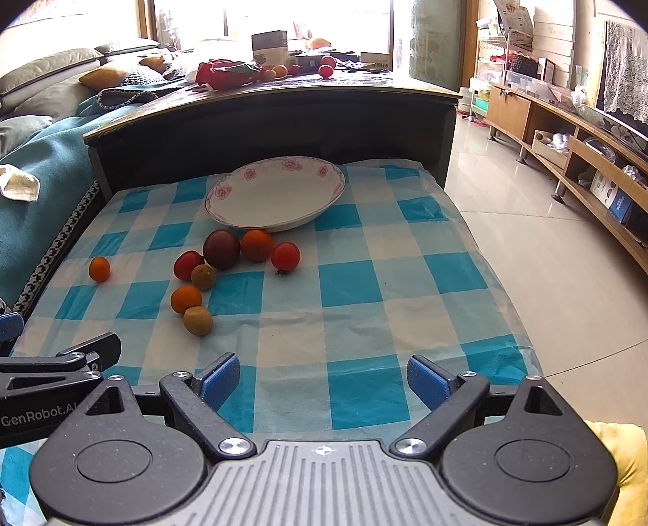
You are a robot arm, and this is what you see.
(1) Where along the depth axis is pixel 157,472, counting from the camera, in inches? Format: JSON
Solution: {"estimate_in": 1.6}
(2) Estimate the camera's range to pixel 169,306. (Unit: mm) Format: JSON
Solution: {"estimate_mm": 278}
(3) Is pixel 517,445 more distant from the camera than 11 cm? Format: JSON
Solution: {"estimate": false}
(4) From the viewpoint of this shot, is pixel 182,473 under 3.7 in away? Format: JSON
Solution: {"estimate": true}
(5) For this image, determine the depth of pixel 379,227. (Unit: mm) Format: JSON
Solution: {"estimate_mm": 343}
